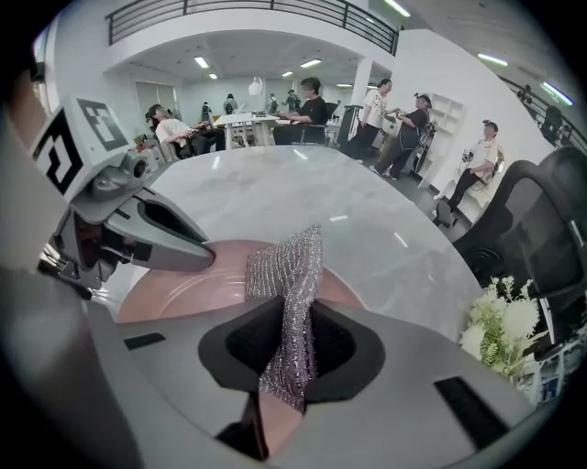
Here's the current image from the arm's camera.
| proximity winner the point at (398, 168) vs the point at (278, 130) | The point at (278, 130). |
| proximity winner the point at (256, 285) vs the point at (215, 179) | The point at (256, 285). |
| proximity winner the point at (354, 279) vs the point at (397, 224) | The point at (354, 279). |
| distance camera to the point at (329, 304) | 3.5in. |
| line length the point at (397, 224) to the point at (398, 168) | 110.3in. |
